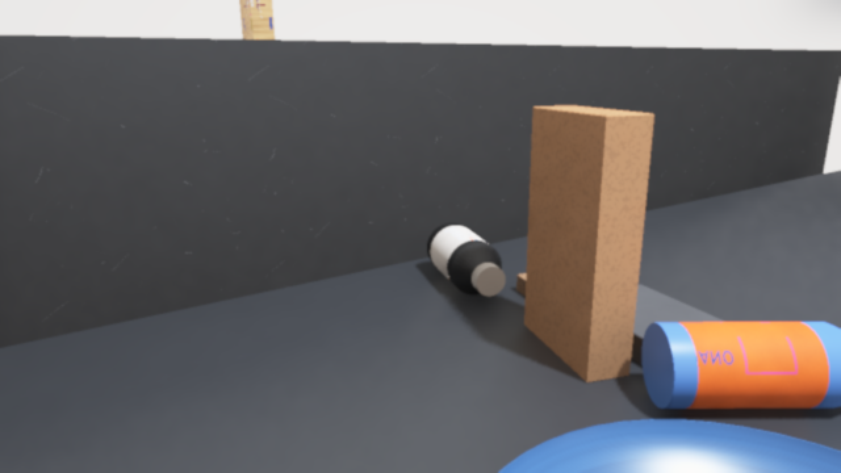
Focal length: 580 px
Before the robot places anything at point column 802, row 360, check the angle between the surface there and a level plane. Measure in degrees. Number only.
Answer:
57
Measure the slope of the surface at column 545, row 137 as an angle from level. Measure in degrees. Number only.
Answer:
90
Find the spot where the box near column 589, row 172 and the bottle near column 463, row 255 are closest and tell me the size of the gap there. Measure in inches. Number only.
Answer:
1.8
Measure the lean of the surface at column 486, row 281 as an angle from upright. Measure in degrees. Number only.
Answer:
0
